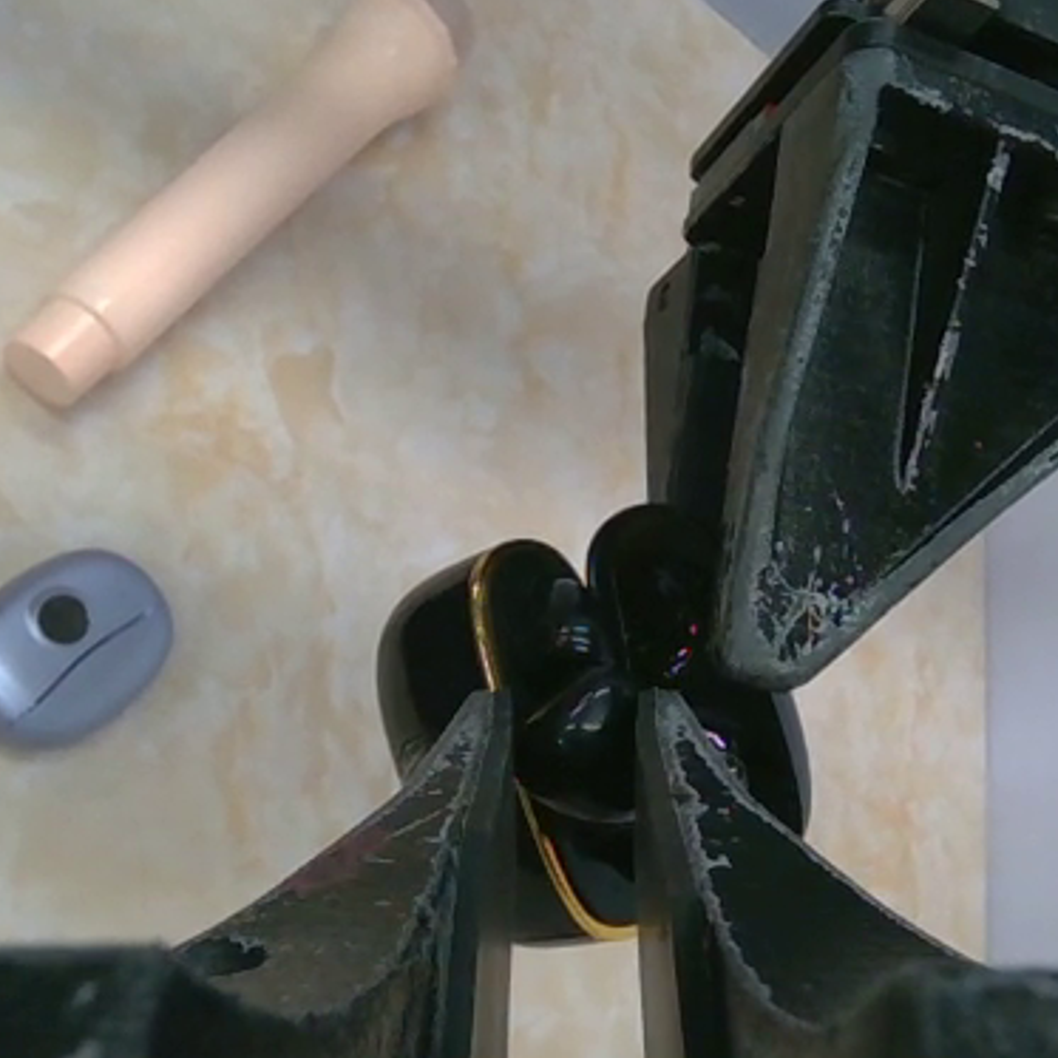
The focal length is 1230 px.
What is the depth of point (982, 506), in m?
0.170
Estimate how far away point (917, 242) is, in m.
0.173
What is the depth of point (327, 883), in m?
0.090
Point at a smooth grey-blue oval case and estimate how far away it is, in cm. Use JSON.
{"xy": [66, 642], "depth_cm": 34.1}
